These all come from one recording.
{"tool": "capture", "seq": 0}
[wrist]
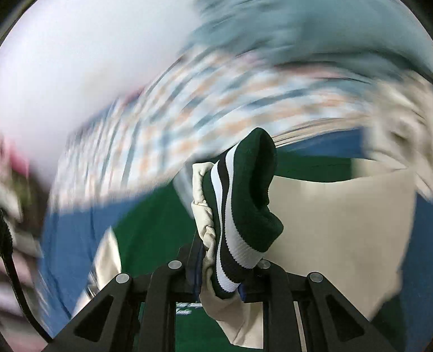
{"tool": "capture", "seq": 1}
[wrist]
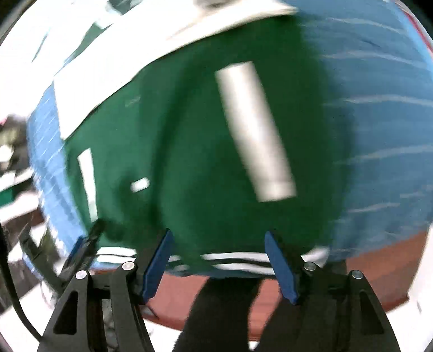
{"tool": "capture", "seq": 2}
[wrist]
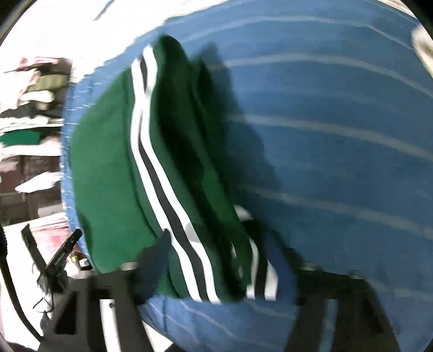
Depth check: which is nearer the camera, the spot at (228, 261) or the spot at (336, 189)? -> Between the spot at (228, 261) and the spot at (336, 189), the lens is nearest to the spot at (336, 189).
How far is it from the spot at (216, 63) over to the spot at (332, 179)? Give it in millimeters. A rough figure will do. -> Between the spot at (216, 63) and the spot at (332, 179), the distance is 159mm.
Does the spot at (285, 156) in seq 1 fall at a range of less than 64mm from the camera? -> no
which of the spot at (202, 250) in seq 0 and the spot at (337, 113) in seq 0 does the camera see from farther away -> Comparing the spot at (337, 113) in seq 0 and the spot at (202, 250) in seq 0, the more distant object is the spot at (337, 113) in seq 0.
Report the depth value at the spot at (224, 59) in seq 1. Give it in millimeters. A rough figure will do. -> Looking through the camera, the spot at (224, 59) in seq 1 is about 138mm away.
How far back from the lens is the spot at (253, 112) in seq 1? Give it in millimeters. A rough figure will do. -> The distance from the camera to the spot at (253, 112) in seq 1 is 143mm.
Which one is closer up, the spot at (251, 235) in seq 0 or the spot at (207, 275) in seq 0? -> Between the spot at (251, 235) in seq 0 and the spot at (207, 275) in seq 0, the one closer to the camera is the spot at (251, 235) in seq 0.
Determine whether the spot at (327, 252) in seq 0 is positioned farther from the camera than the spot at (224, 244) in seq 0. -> yes
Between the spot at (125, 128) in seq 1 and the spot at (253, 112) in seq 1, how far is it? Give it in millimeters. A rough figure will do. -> A string stretched from the spot at (253, 112) in seq 1 to the spot at (125, 128) in seq 1 would measure 155mm.
